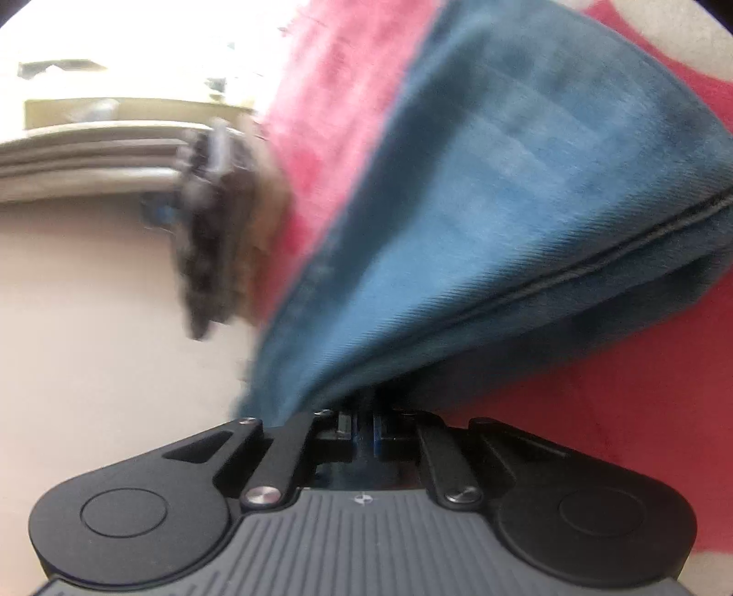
pixel <212, 287> depth estimate ... 41.7cm
further back: pixel <100, 431> or pixel <296, 454> ... pixel <100, 431>
dist pixel <212, 287> to pixel <566, 116> ... 43.1cm
pixel <148, 134> camera depth ... 111.3cm
pixel <587, 129> depth from viewpoint ... 7.2cm
pixel <144, 90> distance from viewpoint ... 126.2cm
lens-to-pixel <566, 116> distance ... 7.4cm
